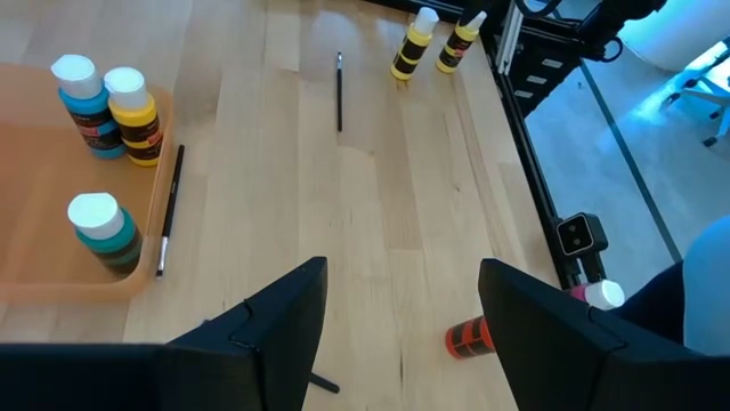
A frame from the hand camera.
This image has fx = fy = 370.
From the fingertips, the distance to the translucent orange tray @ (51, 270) comes to 33.0 cm.
